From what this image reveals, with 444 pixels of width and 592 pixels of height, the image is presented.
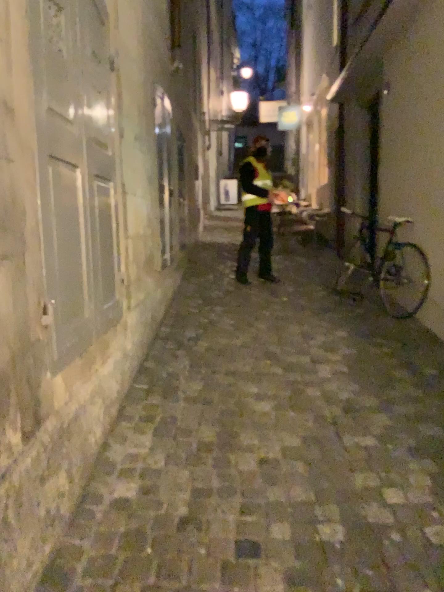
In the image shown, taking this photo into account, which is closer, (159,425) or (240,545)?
(240,545)

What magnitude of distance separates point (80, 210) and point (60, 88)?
0.50 m

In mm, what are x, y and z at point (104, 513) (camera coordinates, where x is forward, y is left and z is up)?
(1825, 438, -839)

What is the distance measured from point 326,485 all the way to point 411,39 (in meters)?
3.69

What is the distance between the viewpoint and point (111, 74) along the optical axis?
103 inches

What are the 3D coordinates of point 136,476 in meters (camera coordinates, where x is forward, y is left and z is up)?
(2.06, 0.36, -0.79)

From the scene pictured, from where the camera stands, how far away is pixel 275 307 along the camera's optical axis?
4.72 meters

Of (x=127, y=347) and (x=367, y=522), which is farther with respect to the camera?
(x=127, y=347)

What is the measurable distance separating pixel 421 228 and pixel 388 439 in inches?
91.2

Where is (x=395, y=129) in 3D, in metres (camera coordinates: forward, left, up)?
(4.46, -1.60, 1.46)

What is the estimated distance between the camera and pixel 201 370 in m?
3.23

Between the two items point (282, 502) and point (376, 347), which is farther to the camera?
point (376, 347)

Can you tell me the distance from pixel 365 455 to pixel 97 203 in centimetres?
174

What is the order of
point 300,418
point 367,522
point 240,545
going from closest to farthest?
point 240,545, point 367,522, point 300,418

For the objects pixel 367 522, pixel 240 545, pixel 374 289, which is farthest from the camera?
pixel 374 289

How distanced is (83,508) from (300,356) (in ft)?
6.61

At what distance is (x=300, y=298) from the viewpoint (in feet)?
16.4

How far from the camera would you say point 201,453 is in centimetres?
224

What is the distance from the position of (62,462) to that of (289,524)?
0.86 meters

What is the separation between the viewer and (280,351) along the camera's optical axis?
11.8 ft

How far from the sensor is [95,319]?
2348 millimetres

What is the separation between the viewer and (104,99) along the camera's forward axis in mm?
2479

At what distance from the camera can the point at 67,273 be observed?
1.93 m
